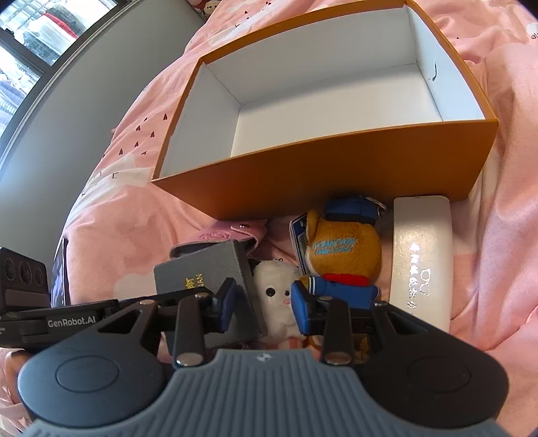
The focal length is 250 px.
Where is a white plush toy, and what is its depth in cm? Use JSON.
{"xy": [275, 276], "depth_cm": 20.2}
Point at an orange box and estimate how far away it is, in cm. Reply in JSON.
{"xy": [322, 105], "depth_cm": 29.7}
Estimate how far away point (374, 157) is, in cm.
15.6
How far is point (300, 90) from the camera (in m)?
0.32
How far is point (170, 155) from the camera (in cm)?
25.2
